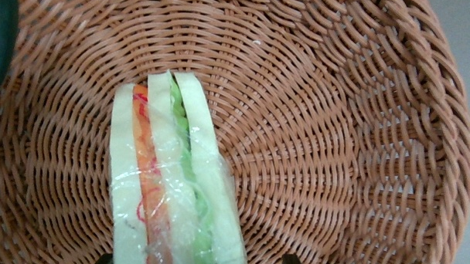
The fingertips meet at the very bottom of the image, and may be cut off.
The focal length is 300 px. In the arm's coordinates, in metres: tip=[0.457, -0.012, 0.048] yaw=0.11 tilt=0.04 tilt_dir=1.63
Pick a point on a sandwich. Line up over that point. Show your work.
Sandwich: pixel (172, 222)
Spot straight below the gripper: (202, 261)
Gap right in the image ≈ -0.007 m
Gap up in the image ≈ 0.036 m
Image right, in the arm's axes = (cos(yaw), sin(yaw)) = (cos(0.11), sin(0.11)) = (0.994, 0.110)
Image up, in the arm's axes = (-sin(yaw), cos(yaw)) = (-0.110, 0.994)
Move = gap right * image right + gap up * image up = -0.007 * (0.994, 0.110) + 0.036 * (-0.110, 0.994) = (-0.011, 0.035) m
New position = tip + move = (0.457, -0.012) + (-0.011, 0.035) = (0.446, 0.023) m
Distance to move = sqrt((-0.011)^2 + 0.035^2) = 0.037 m
Already lined up (within 0.02 m)? 0.037 >= 0.02, so no
